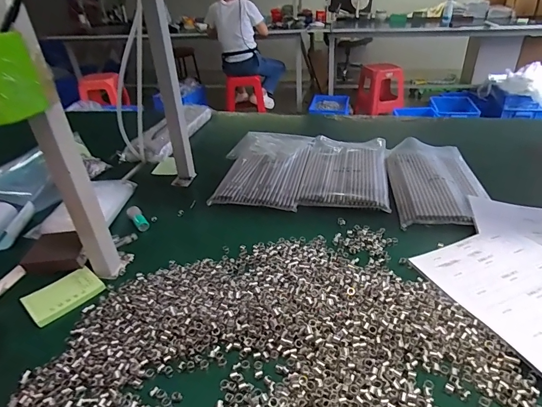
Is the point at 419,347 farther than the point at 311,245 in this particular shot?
No

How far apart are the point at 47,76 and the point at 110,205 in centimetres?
35.6

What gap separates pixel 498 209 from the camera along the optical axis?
680 millimetres

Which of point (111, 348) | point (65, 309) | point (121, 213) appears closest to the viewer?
point (111, 348)

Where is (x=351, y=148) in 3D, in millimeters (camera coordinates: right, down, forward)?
(208, -141, 943)

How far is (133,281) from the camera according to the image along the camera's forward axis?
0.591 metres

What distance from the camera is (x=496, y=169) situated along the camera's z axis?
1163 millimetres

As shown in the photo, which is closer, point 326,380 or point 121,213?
point 326,380

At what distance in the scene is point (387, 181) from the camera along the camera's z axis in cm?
80.0

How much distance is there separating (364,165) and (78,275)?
0.623m

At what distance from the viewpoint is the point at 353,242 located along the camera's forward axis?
64.1 centimetres

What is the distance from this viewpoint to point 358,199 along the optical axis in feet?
2.460

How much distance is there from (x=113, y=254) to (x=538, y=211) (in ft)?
2.499

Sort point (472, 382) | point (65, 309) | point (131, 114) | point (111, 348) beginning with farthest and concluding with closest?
point (131, 114) > point (65, 309) > point (111, 348) > point (472, 382)

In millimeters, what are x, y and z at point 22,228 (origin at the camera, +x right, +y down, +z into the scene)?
(-501, 50, 771)

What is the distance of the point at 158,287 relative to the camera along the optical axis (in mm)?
559

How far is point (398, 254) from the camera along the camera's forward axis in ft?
2.002

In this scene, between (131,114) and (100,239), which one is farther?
(131,114)

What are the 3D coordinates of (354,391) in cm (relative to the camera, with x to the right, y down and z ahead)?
(9.2, 20.6, 40.3)

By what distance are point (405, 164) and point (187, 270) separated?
21.86 inches

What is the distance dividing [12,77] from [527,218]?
798 millimetres

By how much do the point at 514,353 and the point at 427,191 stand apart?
0.382 metres

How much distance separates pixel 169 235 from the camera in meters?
0.722
